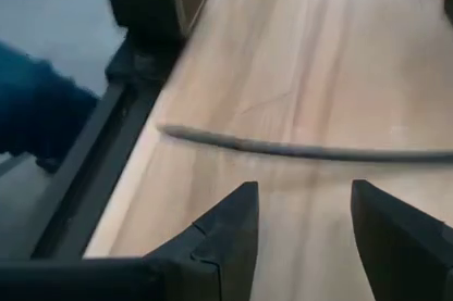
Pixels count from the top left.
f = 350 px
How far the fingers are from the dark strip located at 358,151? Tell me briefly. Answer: The distance separating the dark strip located at 358,151 from the fingertips is 3.3 cm.
